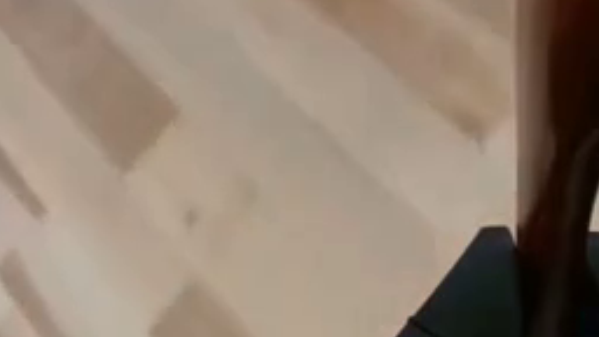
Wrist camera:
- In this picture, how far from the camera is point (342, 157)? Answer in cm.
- ~37.8 cm
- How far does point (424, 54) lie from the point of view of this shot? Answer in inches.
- ~14.6 in
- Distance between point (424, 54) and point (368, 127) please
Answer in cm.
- ~4.5 cm
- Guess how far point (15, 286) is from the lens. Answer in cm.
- ~45.4 cm
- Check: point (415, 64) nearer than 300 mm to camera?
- Nope
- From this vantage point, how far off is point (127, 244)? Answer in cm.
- ~42.6 cm
